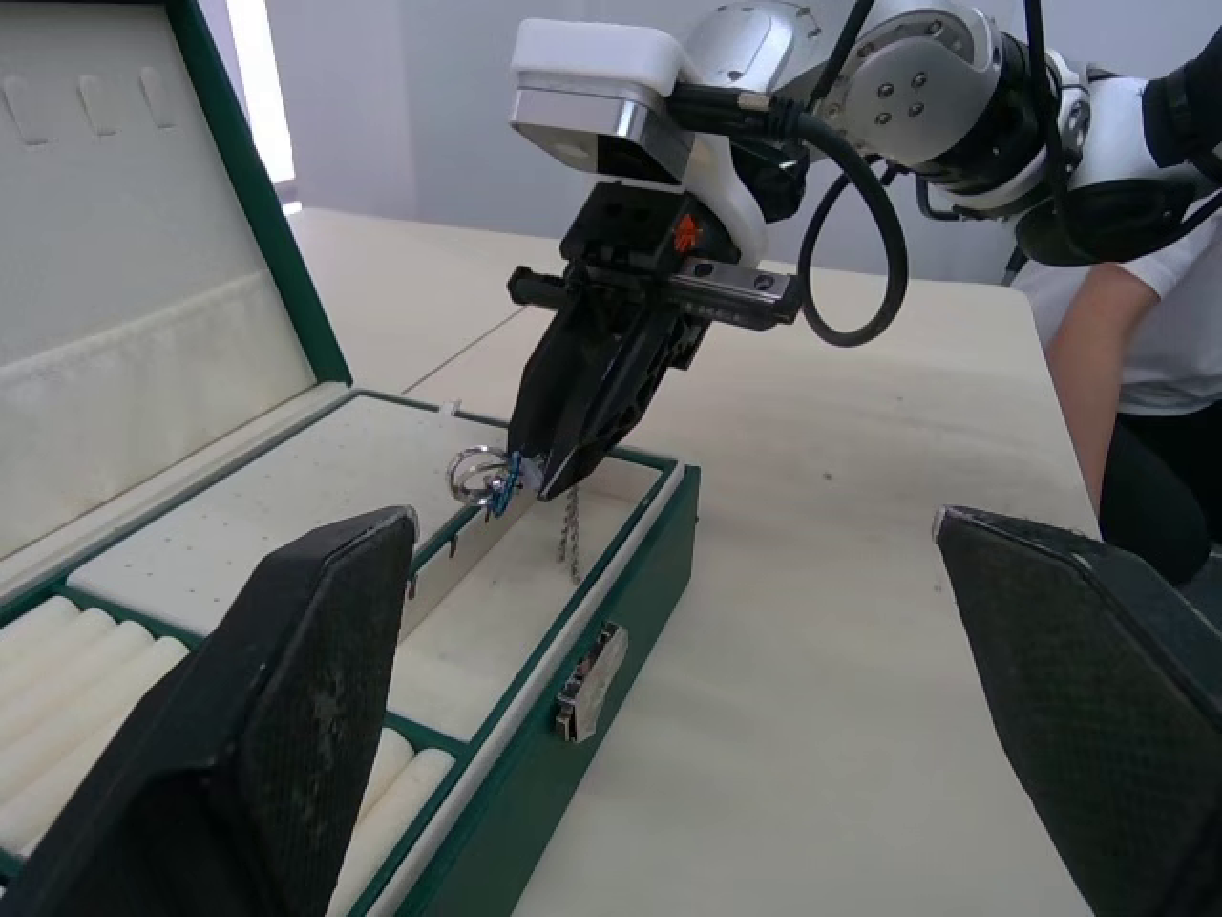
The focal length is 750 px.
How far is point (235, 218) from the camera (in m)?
0.31
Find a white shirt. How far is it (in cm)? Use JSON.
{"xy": [1173, 363], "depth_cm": 82.6}
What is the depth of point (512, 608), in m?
0.23
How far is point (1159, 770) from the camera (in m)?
0.06
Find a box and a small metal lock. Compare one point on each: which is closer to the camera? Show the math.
Box: pixel (188, 425), depth: about 29.4 cm
Small metal lock: pixel (583, 696), depth: about 19.8 cm
Compare the depths: 19.8 < 29.4
Closer to the camera: small metal lock
